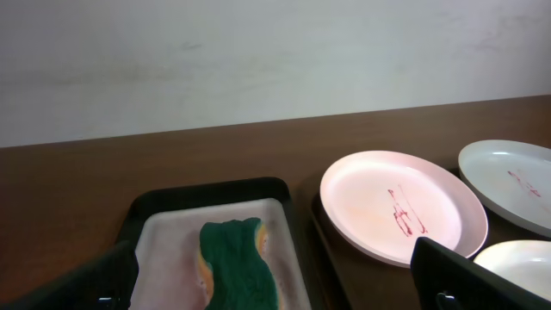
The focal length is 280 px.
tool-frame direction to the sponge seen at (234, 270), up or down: down
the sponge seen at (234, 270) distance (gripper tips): 17.6 cm
